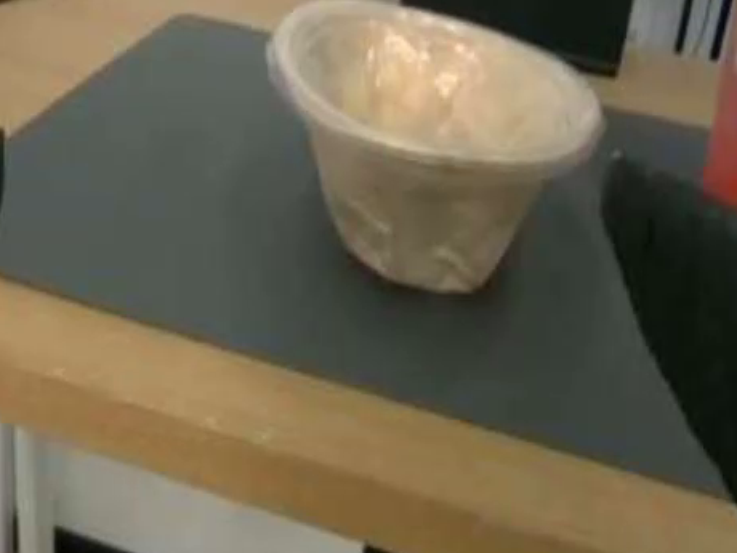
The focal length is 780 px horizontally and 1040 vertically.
Can you tell if the spot at x=628, y=505 is more than 100 mm away from the camera? Answer in JSON.
=> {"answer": true}
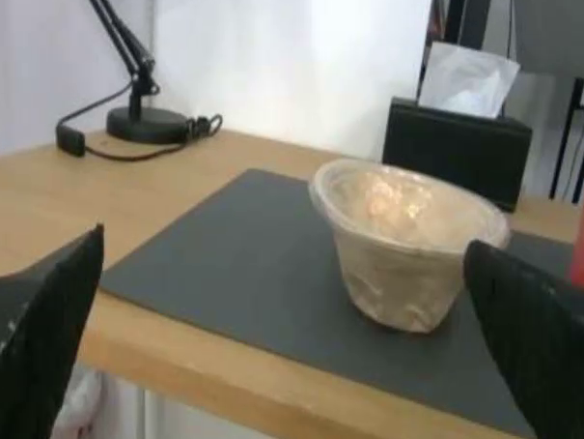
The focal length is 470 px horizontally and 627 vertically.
Can you tell if the spot at x=456, y=164 is more than 2000 mm away from the camera? Answer in JSON.
=> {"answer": false}
